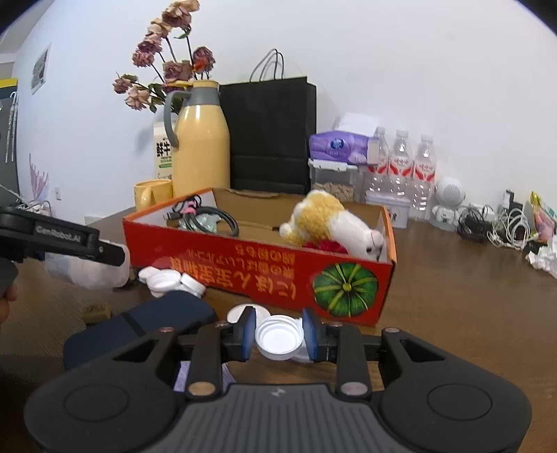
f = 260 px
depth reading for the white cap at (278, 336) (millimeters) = 129
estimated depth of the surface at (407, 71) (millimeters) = 489
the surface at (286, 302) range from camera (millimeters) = 255
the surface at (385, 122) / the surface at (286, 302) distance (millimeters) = 561
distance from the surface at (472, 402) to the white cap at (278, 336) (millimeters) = 100
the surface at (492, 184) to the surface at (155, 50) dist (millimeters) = 955
